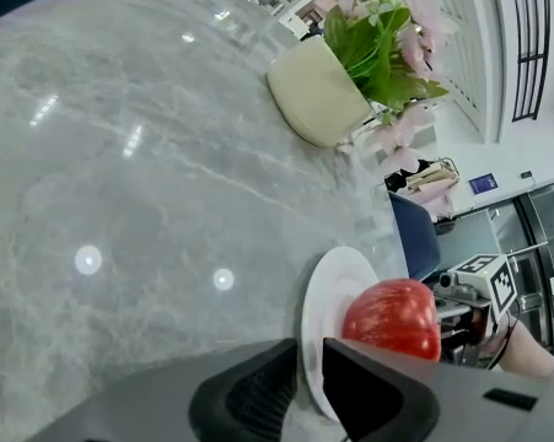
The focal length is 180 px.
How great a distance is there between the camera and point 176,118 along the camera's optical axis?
0.11m

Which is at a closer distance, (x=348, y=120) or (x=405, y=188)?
(x=348, y=120)

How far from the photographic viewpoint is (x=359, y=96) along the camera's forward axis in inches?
6.45

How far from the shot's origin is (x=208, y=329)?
0.08m

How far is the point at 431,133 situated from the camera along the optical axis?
9.027 ft

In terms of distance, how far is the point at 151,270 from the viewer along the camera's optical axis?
0.244 ft

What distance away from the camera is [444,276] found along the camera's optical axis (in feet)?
0.64

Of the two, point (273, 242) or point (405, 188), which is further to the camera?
point (405, 188)

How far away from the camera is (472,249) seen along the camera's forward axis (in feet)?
7.00

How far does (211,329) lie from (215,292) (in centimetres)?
1.8

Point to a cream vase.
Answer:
[313, 92]

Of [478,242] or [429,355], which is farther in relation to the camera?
[478,242]

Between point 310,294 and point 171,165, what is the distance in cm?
11.7

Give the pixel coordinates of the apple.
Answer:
(394, 318)

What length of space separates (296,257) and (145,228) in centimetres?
9.8

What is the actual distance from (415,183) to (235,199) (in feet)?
11.05

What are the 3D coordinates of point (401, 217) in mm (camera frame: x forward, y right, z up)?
(699, 533, 29)

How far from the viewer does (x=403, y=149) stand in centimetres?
19.7

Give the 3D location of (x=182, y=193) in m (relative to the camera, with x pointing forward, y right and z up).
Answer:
(0.098, -0.051, 0.016)
